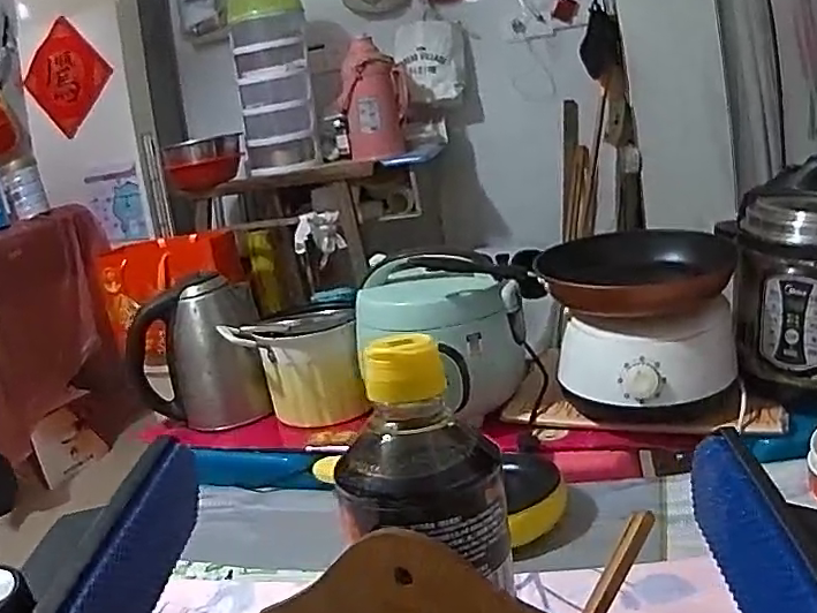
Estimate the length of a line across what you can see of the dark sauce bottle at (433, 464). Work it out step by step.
Real span: about 7.1 cm
Edge pixels: (335, 475), (499, 457)
Apparent span = sqrt((499 - 335)^2 + (475 - 457)^2) = 165 px
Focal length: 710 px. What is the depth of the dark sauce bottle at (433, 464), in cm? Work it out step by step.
Distance = focal length * real span / apparent span = 710 * 7.1 / 165 = 30.6 cm
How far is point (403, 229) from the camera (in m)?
2.18
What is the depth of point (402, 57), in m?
2.24
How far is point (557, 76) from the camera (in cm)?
227.4
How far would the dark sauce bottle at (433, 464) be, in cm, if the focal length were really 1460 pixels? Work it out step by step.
Distance = focal length * real span / apparent span = 1460 * 7.1 / 165 = 62.8 cm
